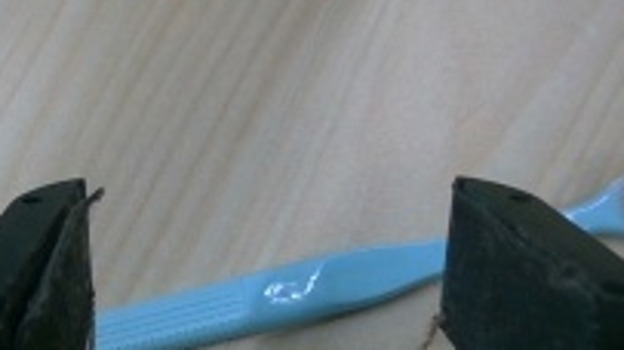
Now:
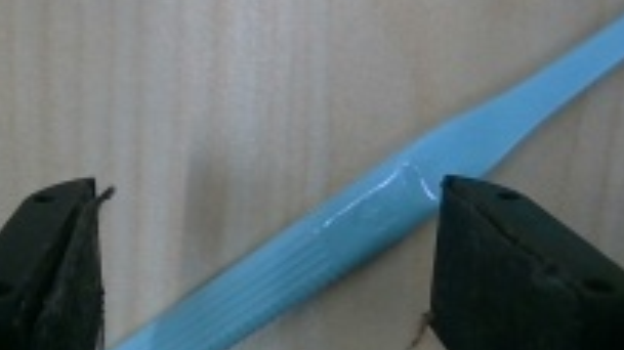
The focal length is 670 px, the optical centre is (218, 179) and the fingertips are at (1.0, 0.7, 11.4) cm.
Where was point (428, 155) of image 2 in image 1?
[345, 264]
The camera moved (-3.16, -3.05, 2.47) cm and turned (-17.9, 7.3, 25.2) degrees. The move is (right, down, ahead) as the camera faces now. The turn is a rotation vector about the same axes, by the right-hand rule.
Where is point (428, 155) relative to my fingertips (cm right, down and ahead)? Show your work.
Match in image 1: (345, 264)
Lens distortion: small
Corrected for the turn = (345, 264) rotated by (17.9, -7.3, -25.2) degrees = (240, 15)
Disparity in x = 240 − 428 = -188 px
Pixels from centre = 240 − 218 = 22 px
Depth = (focal length × move right − pixels from centre × move ahead) / disparity = (670 × (-3.16) − 22 × 2.47) / (-188) = (-2117.2 − 54.34) / (-188) = -2171.54 / (-188) = 11.6 cm
Right of the camera = (x − centre x) × depth / focal length = (428 − 218) × 11.6 / 670 = 3.6 cm
Down from the camera = (y − centre y) × depth / focal length = (155 − 179) × 11.6 / 670 = -0.4 cm
Offset = (right, down, depth) − fingertips = (3.6, -0.4, 11.6) − (1.0, 0.7, 11.4) = (2.6, -1.1, 0.2) cm
Would closing now pinch that exact spot? maybe
